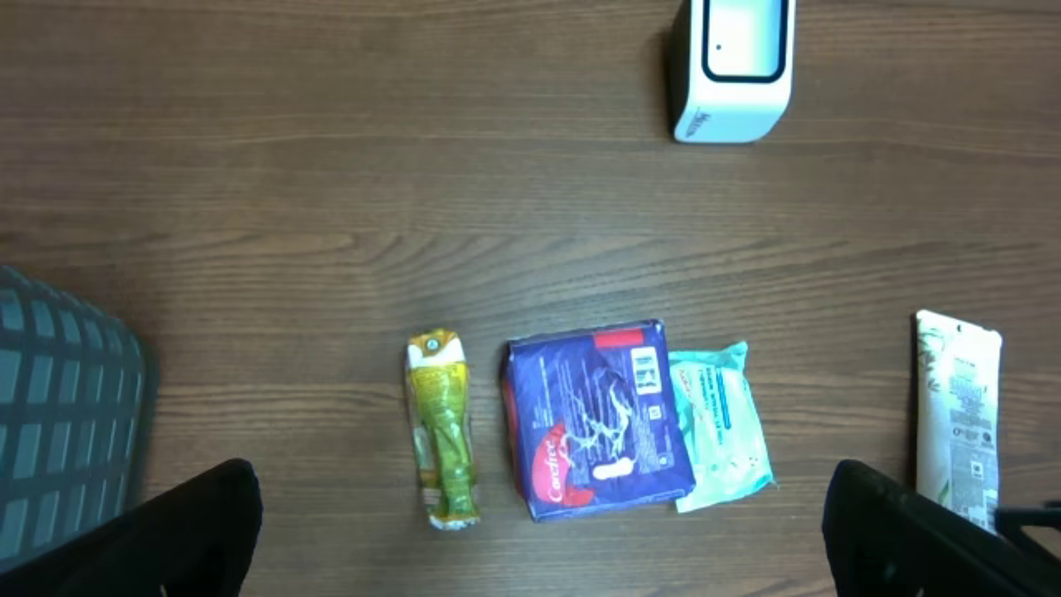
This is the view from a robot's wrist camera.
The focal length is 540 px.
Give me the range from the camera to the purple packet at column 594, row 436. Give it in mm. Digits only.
376
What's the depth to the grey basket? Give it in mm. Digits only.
308
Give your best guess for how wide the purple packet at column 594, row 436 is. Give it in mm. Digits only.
119
